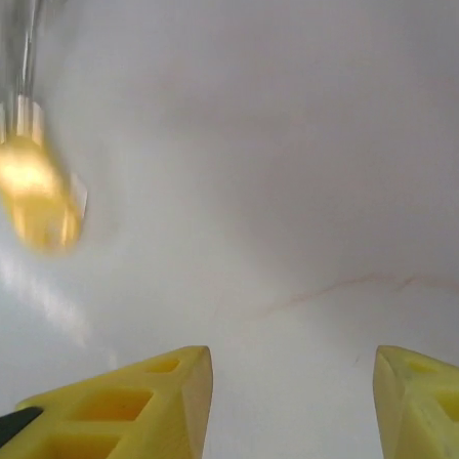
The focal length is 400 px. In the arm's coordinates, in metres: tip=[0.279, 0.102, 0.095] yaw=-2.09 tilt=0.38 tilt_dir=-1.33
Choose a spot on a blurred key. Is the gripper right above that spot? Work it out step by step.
Blurred key: at (29, 192)
Spot straight below the gripper: (238, 261)
Gap right in the picture ≈ -0.076 m
Gap up in the picture ≈ 0.032 m
Picture right, in the arm's axes = (cos(yaw), sin(yaw)) = (cos(-2.09), sin(-2.09)) = (-0.496, -0.868)
Picture up, in the arm's axes = (-sin(yaw), cos(yaw)) = (0.868, -0.496)
Move = gap right * picture right + gap up * picture up = -0.076 * (-0.496, -0.868) + 0.032 * (0.868, -0.496) = (0.065, 0.050) m
New position = tip + move = (0.279, 0.102) + (0.065, 0.050) = (0.344, 0.152) m
Distance to move = sqrt(0.065^2 + 0.050^2) = 0.082 m
Lined up (within 0.02 m)? 0.082 >= 0.02, so no
